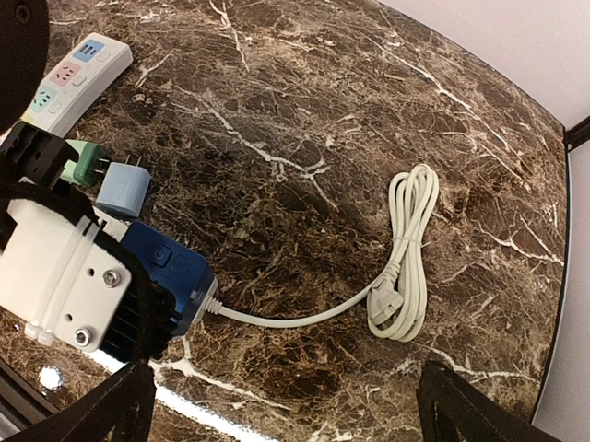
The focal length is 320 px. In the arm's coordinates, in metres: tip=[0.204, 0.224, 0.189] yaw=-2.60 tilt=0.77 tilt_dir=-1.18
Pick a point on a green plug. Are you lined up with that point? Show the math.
Green plug: pixel (80, 172)
Where the gripper would land if lowered straight down: (258, 343)
Error right in the picture: about -0.178 m
Error up in the picture: about 0.146 m
Picture right, in the arm's axes = (cos(yaw), sin(yaw)) = (cos(-2.60), sin(-2.60)) = (-0.857, -0.516)
Picture up, in the arm's axes = (-sin(yaw), cos(yaw)) = (0.516, -0.857)
Move = error right * picture right + error up * picture up = -0.178 * (-0.857, -0.516) + 0.146 * (0.516, -0.857) = (0.228, -0.033) m
New position = tip + move = (0.204, 0.224) + (0.228, -0.033) = (0.432, 0.191) m
Length of the move = sqrt(0.228^2 + (-0.033)^2) = 0.230 m
Lined up (within 0.02 m)? 0.230 >= 0.02, so no
